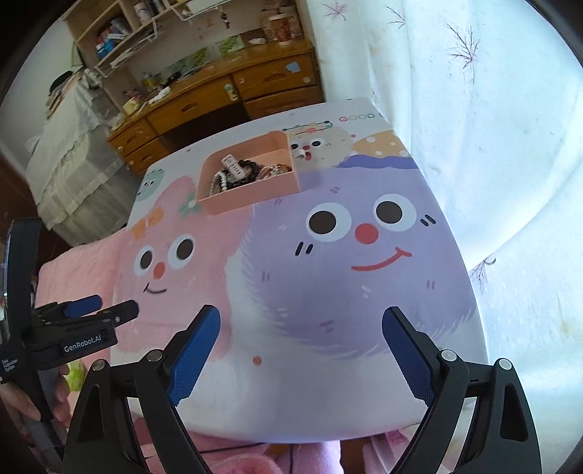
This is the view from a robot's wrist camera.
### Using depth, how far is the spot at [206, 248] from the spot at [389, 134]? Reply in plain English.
Roughly 0.416 m.

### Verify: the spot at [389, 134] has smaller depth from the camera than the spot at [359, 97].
Yes.

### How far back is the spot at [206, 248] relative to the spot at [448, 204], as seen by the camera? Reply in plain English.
About 0.083 m further away.

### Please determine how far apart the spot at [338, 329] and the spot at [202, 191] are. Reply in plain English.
About 0.326 m apart.

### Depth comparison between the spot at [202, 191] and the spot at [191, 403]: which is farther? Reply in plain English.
Probably the spot at [202, 191].

